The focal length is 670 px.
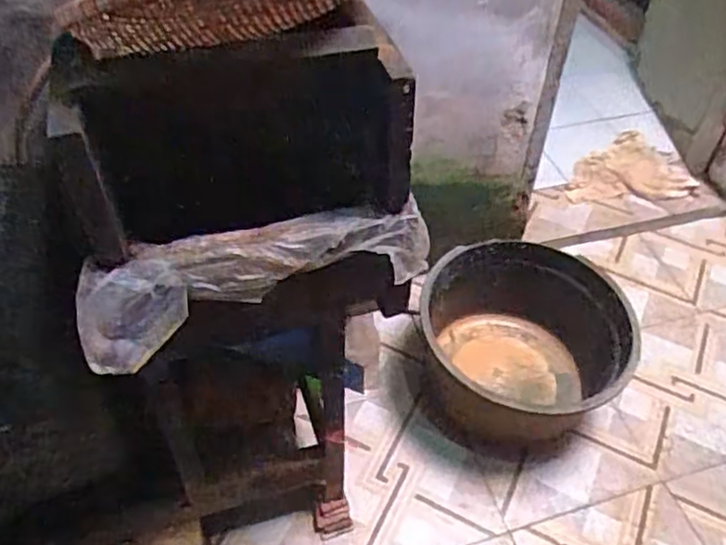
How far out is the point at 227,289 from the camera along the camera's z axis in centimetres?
77.1

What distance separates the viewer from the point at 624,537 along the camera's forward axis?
1.483 meters

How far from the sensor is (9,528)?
45.88 inches

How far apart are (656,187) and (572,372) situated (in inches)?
31.35

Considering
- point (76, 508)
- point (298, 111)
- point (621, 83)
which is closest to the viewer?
point (298, 111)

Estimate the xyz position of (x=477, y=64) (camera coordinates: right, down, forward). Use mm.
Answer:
(252, -460, 1463)

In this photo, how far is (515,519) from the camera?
1507mm

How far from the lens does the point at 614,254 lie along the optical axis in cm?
203.2

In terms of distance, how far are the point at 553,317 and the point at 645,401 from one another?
1.026ft

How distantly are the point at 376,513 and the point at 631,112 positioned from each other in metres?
1.743

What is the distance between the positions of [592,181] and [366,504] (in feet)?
4.180

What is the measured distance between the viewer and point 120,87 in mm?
822

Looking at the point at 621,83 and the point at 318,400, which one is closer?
the point at 318,400

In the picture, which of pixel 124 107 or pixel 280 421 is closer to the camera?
pixel 124 107

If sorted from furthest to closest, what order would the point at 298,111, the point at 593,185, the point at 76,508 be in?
the point at 593,185 > the point at 76,508 > the point at 298,111

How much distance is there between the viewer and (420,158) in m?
1.642

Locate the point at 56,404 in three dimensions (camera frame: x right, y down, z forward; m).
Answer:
(-0.437, 0.188, 0.949)

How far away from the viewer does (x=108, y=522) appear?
123.4 centimetres

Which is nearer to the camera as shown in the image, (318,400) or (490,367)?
(318,400)

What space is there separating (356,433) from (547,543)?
48.6 centimetres

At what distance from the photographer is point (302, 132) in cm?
80.2

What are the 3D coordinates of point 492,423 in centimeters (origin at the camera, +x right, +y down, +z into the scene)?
(31.3, 36.2, 160.5)

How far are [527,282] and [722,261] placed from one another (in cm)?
74.6
